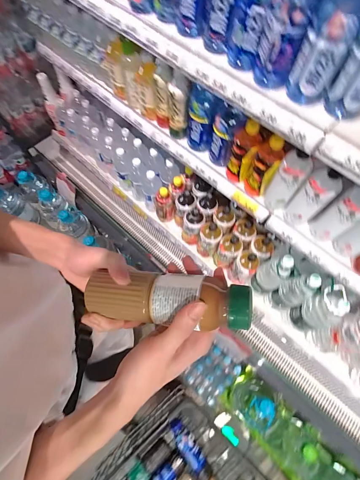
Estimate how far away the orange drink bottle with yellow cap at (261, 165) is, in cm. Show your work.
Edge pixels: (279, 136), (248, 194)
Physical span ≈ 17.7 cm
Span in pixels = sqrt((279 - 248)^2 + (194 - 136)^2) = 66 px
Focal length ≈ 250 px
Depth = focal length * physical span / span in pixels = 250 * 17.7 / 66 = 67.0 cm
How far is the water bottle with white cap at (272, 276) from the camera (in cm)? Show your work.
Edge pixels: (254, 289), (291, 255)
Physical span ≈ 16.8 cm
Span in pixels = sqrt((291 - 254)^2 + (289 - 255)^2) = 50 px
Depth = focal length * physical span / span in pixels = 250 * 16.8 / 50 = 84.0 cm
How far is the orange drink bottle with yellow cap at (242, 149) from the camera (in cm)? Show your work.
Edge pixels: (258, 122), (228, 178)
Physical span ≈ 17.5 cm
Span in pixels = sqrt((258 - 228)^2 + (178 - 122)^2) = 64 px
Depth = focal length * physical span / span in pixels = 250 * 17.5 / 64 = 68.4 cm
